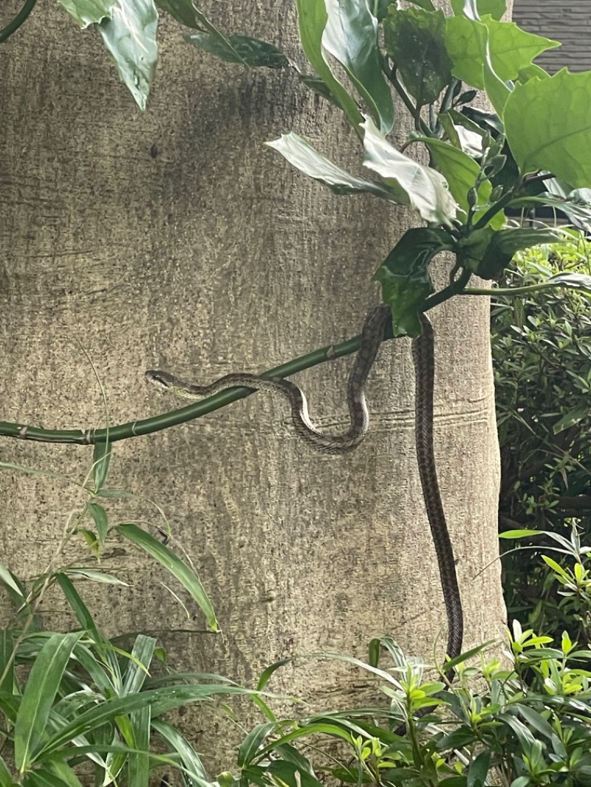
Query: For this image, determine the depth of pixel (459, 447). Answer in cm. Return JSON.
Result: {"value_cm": 159.9}
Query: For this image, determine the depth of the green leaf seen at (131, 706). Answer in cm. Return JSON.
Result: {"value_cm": 117.4}
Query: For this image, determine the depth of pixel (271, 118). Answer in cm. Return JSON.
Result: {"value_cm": 147.7}
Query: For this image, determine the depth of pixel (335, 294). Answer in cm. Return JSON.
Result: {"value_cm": 151.3}
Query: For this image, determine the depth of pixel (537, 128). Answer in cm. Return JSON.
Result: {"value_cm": 118.7}
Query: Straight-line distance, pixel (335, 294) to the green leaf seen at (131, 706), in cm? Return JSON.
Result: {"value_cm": 60.5}
